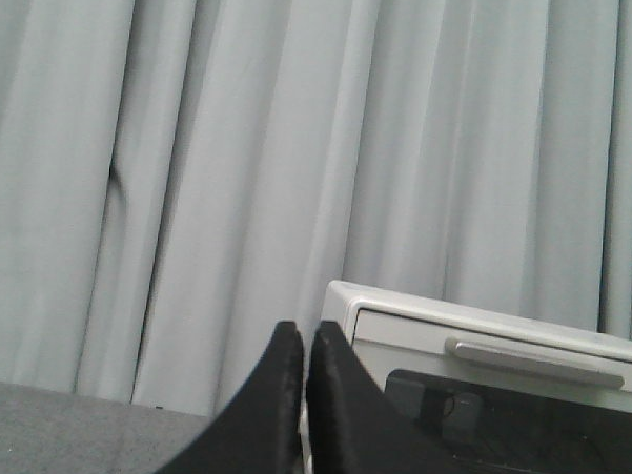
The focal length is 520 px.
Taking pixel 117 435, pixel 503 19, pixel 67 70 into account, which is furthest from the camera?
pixel 503 19

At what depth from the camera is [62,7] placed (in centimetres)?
68.4

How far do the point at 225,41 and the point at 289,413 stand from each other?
2.275 ft

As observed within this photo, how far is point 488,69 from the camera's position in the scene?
29.54 inches

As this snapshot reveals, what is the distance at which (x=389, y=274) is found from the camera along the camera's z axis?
28.85 inches

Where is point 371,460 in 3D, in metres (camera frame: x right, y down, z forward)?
(0.007, 0.028, 0.066)

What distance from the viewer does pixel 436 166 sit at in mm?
752

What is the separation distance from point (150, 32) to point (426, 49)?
0.39 m

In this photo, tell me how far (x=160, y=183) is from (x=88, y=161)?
9.3 cm

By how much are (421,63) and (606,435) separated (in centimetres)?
51.5

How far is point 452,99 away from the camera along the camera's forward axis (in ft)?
2.48

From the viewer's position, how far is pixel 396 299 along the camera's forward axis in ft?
1.67

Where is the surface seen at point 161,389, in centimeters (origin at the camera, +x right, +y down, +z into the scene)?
(-20.0, 19.6, 68.2)

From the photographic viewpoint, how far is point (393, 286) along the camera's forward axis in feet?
2.39

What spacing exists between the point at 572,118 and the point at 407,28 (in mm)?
278

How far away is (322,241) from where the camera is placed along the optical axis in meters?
0.70

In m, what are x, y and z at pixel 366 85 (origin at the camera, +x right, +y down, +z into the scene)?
(0.071, -0.213, 0.723)

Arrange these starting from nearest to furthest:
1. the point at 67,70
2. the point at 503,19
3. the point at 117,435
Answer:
the point at 117,435 → the point at 67,70 → the point at 503,19

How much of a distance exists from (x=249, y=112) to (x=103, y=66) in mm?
197

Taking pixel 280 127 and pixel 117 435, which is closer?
pixel 117 435

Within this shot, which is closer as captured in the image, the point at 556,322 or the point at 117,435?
the point at 117,435

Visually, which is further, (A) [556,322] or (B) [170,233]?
(A) [556,322]

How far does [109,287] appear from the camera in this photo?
2.246 ft
